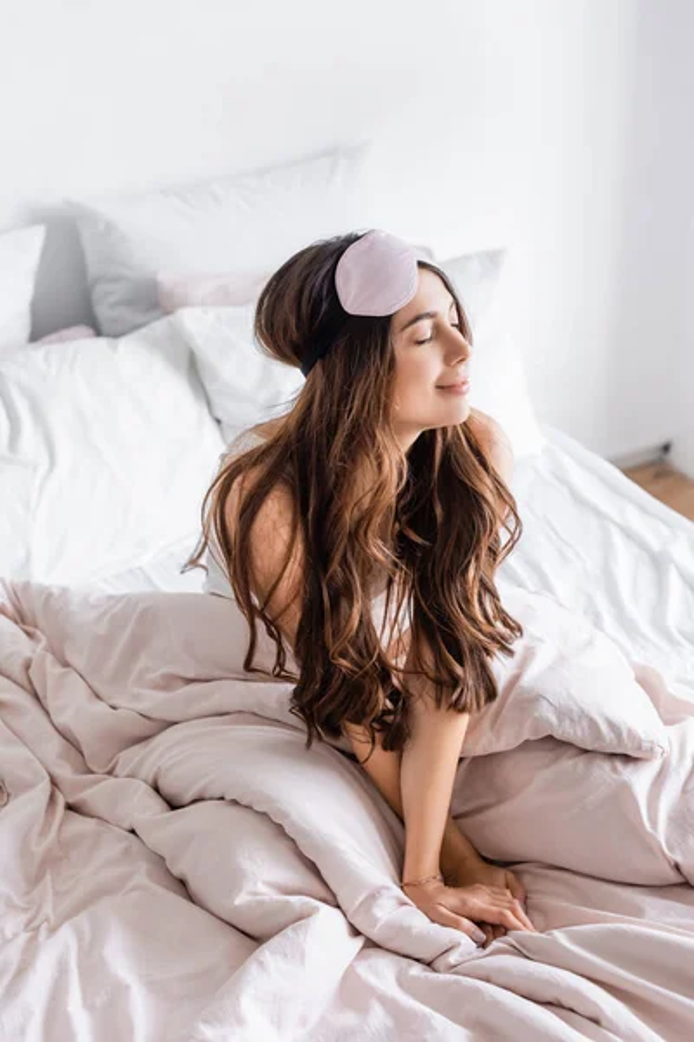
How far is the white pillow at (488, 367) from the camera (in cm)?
225.0
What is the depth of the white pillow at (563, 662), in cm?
143.3
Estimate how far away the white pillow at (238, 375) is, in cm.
207.2
